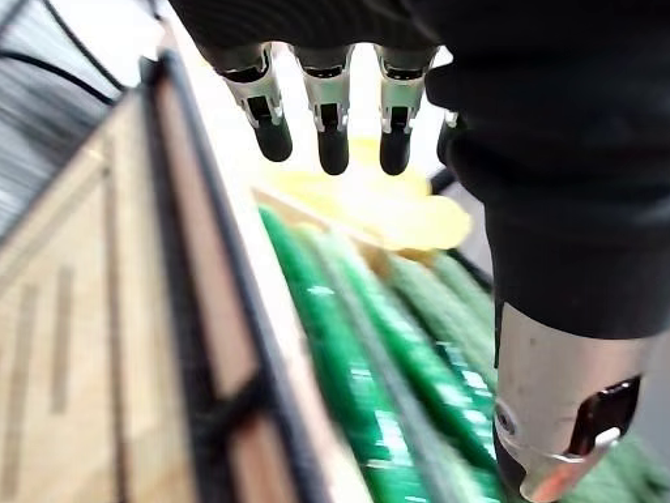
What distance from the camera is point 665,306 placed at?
5.8 cm

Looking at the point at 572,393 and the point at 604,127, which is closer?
the point at 604,127

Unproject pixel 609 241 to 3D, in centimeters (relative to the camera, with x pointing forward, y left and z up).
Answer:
(5.2, -3.8, 0.1)

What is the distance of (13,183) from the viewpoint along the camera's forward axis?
2.850 feet

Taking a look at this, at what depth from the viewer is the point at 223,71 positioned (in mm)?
123

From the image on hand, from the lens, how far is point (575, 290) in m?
0.060

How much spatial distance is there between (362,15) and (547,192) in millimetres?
49

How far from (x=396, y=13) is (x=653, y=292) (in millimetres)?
58

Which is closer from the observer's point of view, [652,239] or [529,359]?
[652,239]

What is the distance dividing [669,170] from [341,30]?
0.062m

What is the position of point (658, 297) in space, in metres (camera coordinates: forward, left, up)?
(0.056, -0.050, -0.007)

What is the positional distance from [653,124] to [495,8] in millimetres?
23

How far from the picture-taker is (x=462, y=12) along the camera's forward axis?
51 millimetres

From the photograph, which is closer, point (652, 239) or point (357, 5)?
point (652, 239)

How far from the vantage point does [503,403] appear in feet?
0.284

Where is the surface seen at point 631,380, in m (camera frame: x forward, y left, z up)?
(0.069, -0.056, -0.024)

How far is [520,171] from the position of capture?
0.187 ft

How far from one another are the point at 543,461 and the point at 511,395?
20 millimetres

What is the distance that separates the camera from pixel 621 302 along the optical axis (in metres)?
0.058

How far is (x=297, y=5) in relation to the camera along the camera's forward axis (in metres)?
0.075
